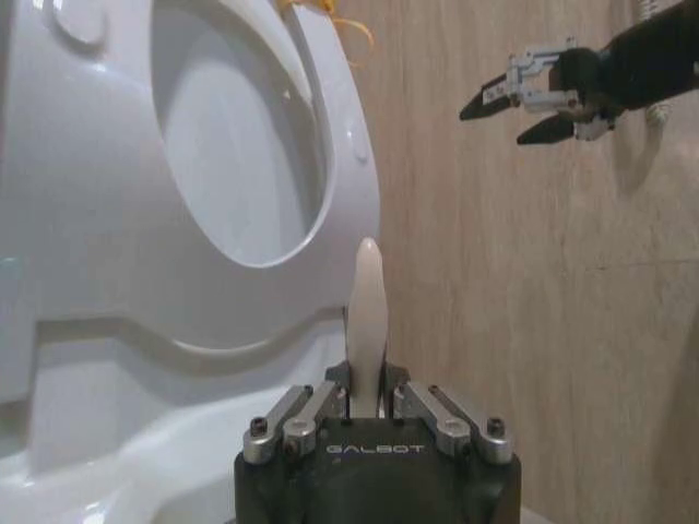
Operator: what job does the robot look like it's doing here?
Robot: It seems to be cleaning or handling a toilet while holding a white handle.
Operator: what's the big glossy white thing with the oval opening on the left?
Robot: a toilet seat
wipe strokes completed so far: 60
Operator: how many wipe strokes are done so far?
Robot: 60 strokes
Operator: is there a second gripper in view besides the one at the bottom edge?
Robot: yes, at upper right
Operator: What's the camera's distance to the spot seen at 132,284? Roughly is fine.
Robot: Approximately 28 cm.
